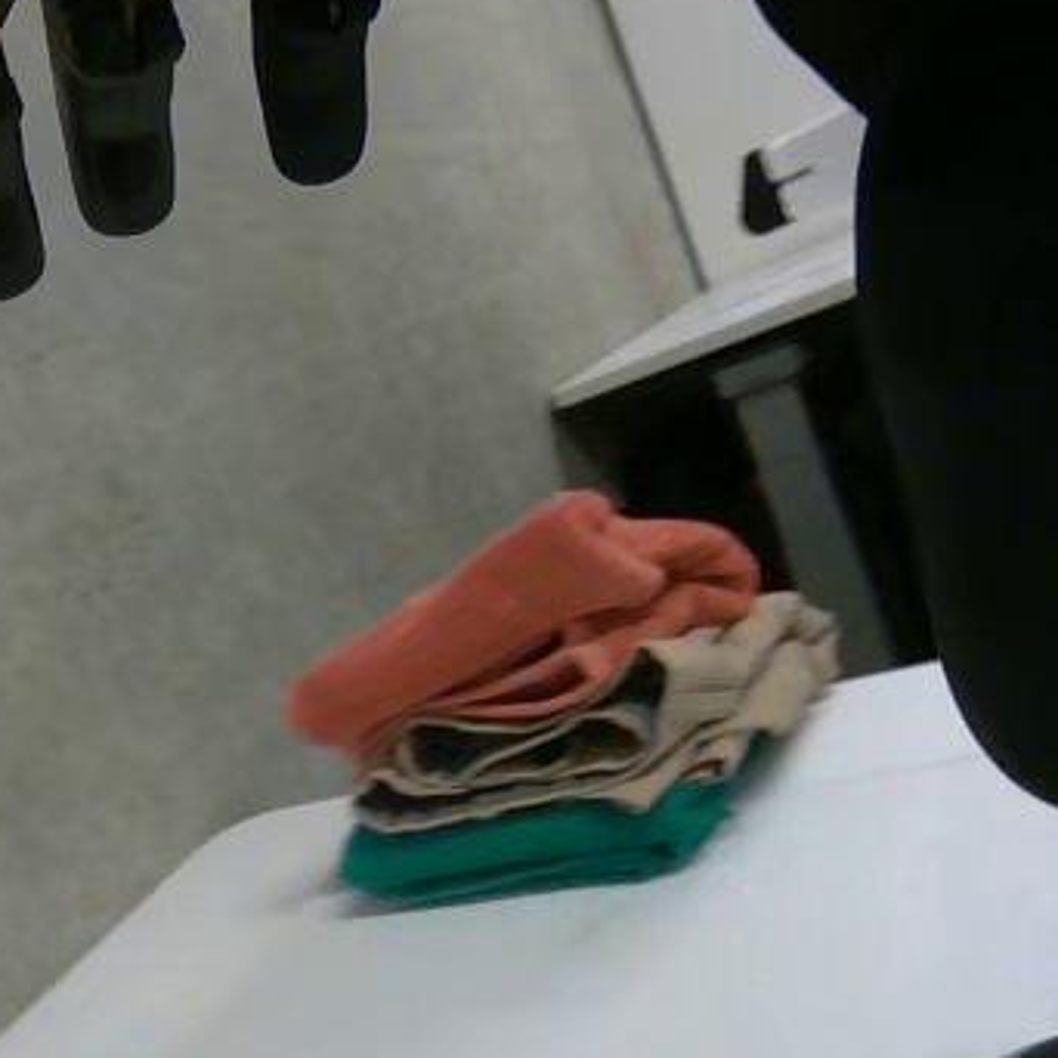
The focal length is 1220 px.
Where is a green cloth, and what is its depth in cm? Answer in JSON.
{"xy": [561, 846], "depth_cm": 58.3}
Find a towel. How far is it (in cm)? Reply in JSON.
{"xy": [542, 617], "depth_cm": 56.4}
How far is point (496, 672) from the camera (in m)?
0.597
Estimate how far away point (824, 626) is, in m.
0.679
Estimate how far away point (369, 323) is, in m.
1.354
